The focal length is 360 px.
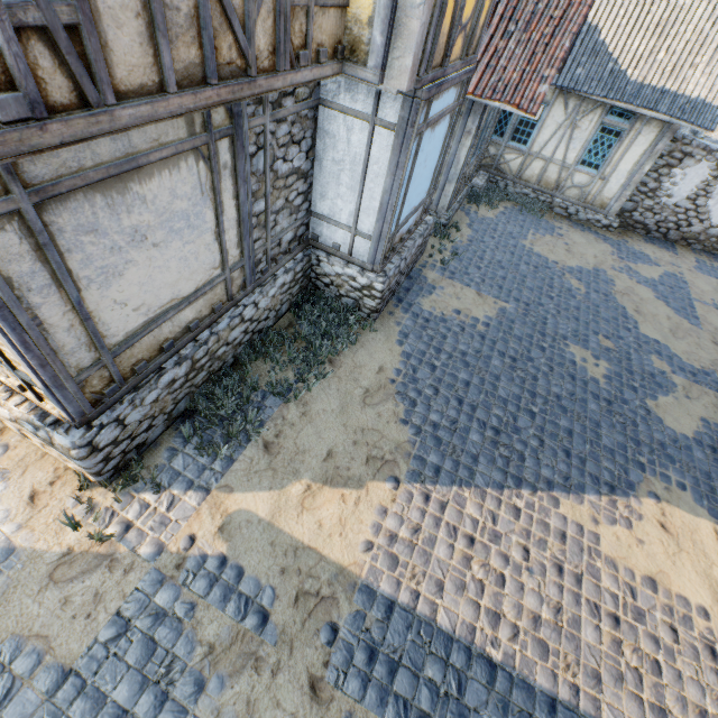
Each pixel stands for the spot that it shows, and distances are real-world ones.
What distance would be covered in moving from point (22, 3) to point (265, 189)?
351 cm

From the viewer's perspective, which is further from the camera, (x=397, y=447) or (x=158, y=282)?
(x=397, y=447)

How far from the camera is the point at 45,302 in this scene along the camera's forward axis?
313 cm

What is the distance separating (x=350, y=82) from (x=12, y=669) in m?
7.85

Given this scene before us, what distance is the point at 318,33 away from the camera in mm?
3893

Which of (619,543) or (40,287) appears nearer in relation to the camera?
(40,287)

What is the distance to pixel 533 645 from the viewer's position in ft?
14.2

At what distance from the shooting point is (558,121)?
1170 cm

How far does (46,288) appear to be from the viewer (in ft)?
10.1

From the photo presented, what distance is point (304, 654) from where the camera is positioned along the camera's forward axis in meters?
3.91

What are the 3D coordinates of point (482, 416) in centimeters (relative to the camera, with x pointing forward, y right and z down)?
(646, 223, 104)

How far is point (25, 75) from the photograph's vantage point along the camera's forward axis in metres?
1.90

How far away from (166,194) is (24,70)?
6.23 ft

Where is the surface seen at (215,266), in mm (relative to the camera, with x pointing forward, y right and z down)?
(4996, -1991, -1288)

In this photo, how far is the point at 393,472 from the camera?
5.46 m

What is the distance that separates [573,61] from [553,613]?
14.2 meters

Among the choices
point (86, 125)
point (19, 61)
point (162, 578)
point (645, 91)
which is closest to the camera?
point (19, 61)

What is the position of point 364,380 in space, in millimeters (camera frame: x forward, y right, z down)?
(6520, 92, 397)

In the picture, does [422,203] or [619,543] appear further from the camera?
[422,203]

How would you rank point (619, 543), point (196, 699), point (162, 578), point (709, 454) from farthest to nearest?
point (709, 454) > point (619, 543) > point (162, 578) > point (196, 699)

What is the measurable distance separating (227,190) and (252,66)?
1.56m

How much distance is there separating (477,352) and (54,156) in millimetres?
6930

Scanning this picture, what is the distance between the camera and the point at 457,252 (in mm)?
9797
